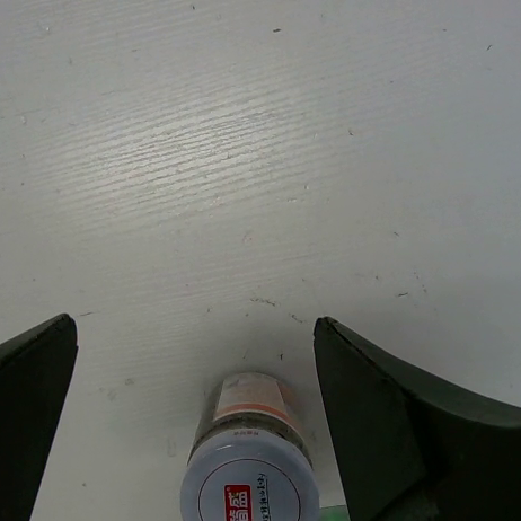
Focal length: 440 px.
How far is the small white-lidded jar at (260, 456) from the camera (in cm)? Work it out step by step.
Real size ~ 5.1 cm
Edge pixels: (191, 456), (308, 456)
Size in pixels = 308 - 191 = 117 px
Distance from the camera = focal length * real size / size in pixels = 440 * 5.1 / 117 = 19.2 cm
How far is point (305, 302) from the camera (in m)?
0.271
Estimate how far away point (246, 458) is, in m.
0.187
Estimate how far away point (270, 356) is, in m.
0.277
